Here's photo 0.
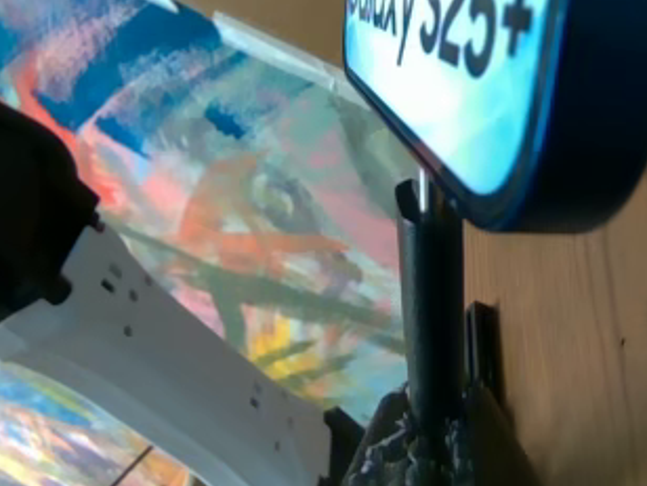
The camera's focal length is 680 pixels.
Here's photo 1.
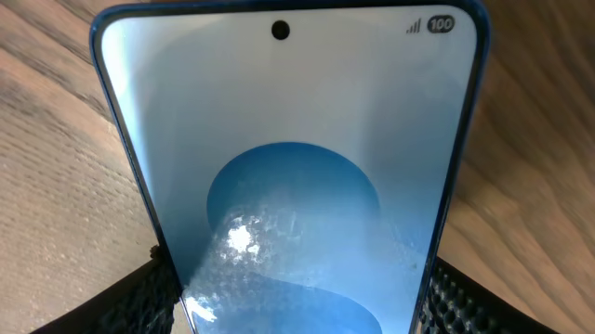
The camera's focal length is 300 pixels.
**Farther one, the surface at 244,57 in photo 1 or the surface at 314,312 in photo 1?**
The surface at 314,312 in photo 1.

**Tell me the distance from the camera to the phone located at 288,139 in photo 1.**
2.7 inches.

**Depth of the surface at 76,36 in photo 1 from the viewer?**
3.0 inches.

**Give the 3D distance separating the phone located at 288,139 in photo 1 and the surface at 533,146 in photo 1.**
3.0 inches.

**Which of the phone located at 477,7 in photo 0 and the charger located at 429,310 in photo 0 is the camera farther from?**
The charger.

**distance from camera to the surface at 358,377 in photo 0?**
55.6 inches.

